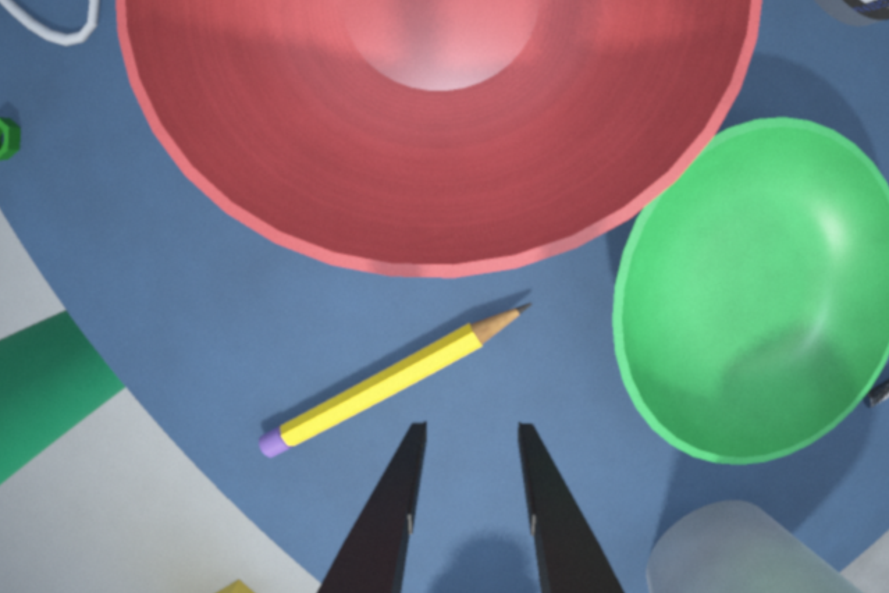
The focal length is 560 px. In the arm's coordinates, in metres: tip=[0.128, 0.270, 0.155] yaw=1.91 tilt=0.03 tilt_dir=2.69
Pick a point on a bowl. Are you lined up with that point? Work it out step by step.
Bowl: pixel (436, 82)
Spot straight below the gripper: (469, 352)
Gap right in the image: about -0.011 m
Gap up in the image: about 0.094 m
Image right, in the arm's axes = (cos(yaw), sin(yaw)) = (cos(1.91), sin(1.91)) = (-0.333, 0.943)
Image up, in the arm's axes = (-sin(yaw), cos(yaw)) = (-0.943, -0.333)
Move = gap right * image right + gap up * image up = -0.011 * (-0.333, 0.943) + 0.094 * (-0.943, -0.333) = (-0.085, -0.042) m
Goal = tip + move = (0.128, 0.270) + (-0.085, -0.042) = (0.043, 0.228) m
Distance to move = sqrt((-0.085)^2 + (-0.042)^2) = 0.095 m
Lined up (within 0.02 m)? 0.095 >= 0.02, so no
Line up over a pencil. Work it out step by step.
Pencil: pixel (386, 383)
Spot straight below the gripper: (469, 352)
Gap right in the image: about -0.029 m
Gap up in the image: about -0.009 m
Image right, in the arm's axes = (cos(yaw), sin(yaw)) = (cos(1.91), sin(1.91)) = (-0.333, 0.943)
Image up, in the arm's axes = (-sin(yaw), cos(yaw)) = (-0.943, -0.333)
Move = gap right * image right + gap up * image up = -0.029 * (-0.333, 0.943) + (-0.009) * (-0.943, -0.333) = (0.018, -0.024) m
Goal = tip + move = (0.128, 0.270) + (0.018, -0.024) = (0.146, 0.246) m
Distance to move = sqrt(0.018^2 + (-0.024)^2) = 0.030 m
Lined up already (within 0.02 m)? 0.030 >= 0.02, so no
